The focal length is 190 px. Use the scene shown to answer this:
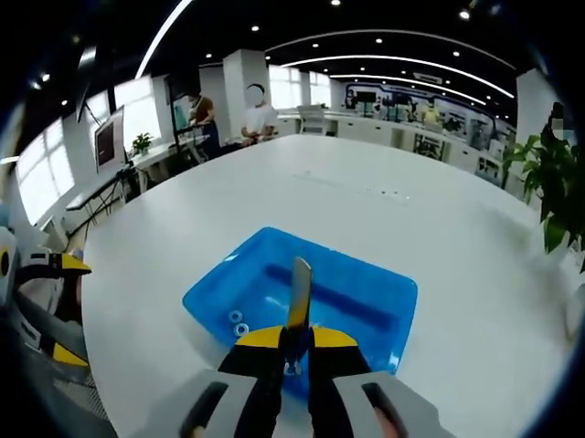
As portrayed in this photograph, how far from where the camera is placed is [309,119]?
2.591 m

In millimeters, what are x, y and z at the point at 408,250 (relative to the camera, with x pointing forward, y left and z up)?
(248, -165, -29)

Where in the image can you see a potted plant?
[548, 183]

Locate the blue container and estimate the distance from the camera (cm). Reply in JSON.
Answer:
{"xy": [365, 291], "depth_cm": 17.4}

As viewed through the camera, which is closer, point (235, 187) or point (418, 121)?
point (235, 187)

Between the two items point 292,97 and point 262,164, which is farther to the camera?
point 292,97

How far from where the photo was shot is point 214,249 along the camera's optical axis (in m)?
0.274

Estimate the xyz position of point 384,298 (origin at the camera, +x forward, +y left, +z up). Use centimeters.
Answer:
(16.4, -8.5, -6.5)

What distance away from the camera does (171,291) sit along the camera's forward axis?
0.209 meters

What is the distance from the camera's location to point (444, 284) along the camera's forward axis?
0.627ft

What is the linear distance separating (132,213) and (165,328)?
43.9 cm

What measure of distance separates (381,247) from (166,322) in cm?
30.0

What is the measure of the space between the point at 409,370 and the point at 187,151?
237.5 centimetres

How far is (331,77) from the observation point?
481.1 centimetres

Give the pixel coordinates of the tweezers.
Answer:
[300,284]

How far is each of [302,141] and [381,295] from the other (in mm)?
869

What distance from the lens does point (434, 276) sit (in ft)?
0.672

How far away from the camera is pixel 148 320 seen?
0.169 metres

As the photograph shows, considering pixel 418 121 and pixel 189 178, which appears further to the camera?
pixel 418 121

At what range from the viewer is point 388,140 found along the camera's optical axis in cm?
204.5
